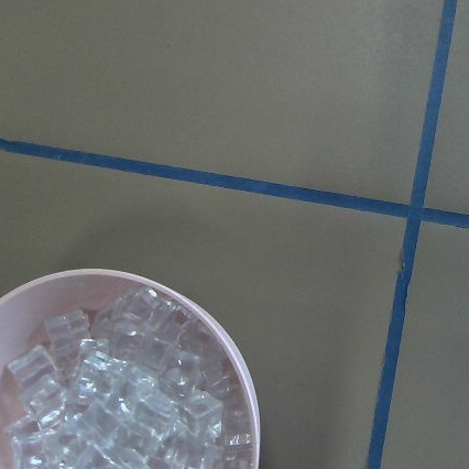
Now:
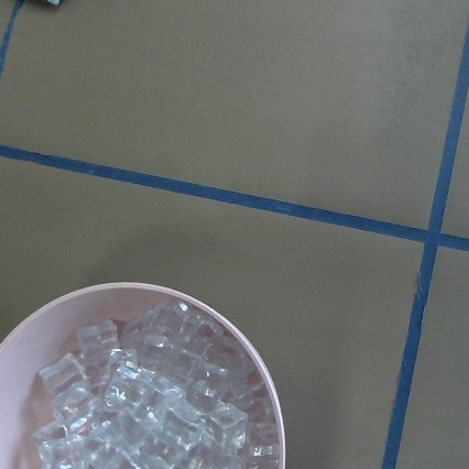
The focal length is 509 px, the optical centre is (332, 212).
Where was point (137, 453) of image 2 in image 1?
[110, 445]
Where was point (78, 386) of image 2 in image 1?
[49, 379]
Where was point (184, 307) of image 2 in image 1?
[153, 294]
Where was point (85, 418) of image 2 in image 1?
[57, 411]
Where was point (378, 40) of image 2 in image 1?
[352, 6]
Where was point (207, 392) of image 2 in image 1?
[181, 381]
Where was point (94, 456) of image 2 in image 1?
[66, 450]
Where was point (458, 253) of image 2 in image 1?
[442, 228]
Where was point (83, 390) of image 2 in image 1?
[54, 382]
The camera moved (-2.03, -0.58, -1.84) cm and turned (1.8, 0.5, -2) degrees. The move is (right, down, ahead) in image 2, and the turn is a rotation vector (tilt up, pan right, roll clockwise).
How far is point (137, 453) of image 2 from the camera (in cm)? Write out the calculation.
Match in image 1: (110, 445)
Lens distortion: small
Without the rotation = (110, 445) rotated by (-1.8, -0.5, 2) degrees = (93, 457)
Disparity in x = 93 - 137 = -44 px
Pixels from centre = 93 - 332 = -239 px
Depth = (focal length * move right - pixels from centre * move ahead) / disparity = (509 * (-2.03) - (-239) * (-1.84)) / (-44) = (-1033.27 - 439.76) / (-44) = -1473.03 / (-44) = 33.5 cm
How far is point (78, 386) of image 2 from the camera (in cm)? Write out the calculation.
Match in image 1: (49, 379)
Lens distortion: small
Without the rotation = (49, 379) rotated by (-1.8, -0.5, 2) degrees = (34, 388)
Disparity in x = 34 - 78 = -44 px
Pixels from centre = 34 - 332 = -298 px
Depth = (focal length * move right - pixels from centre * move ahead) / disparity = (509 * (-2.03) - (-298) * (-1.84)) / (-44) = (-1033.27 - 548.32) / (-44) = -1581.59 / (-44) = 35.9 cm
